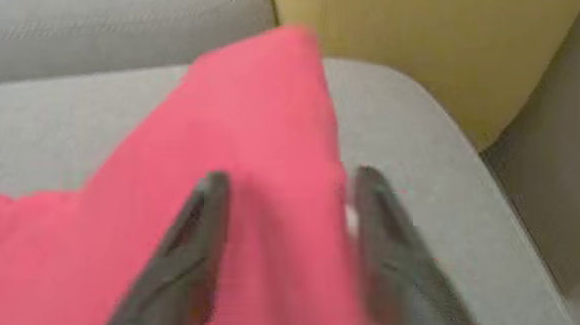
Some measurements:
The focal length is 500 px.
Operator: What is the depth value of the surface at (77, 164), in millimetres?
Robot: Approx. 306 mm.
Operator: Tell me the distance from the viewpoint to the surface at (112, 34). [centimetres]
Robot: Approx. 45.8 cm.
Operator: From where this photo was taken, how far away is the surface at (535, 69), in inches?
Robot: Approx. 20.2 in.
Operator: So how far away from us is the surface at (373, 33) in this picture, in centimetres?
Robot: Approx. 45.5 cm.
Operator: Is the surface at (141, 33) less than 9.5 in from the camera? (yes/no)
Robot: No.
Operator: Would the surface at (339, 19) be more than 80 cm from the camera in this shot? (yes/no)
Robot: No.
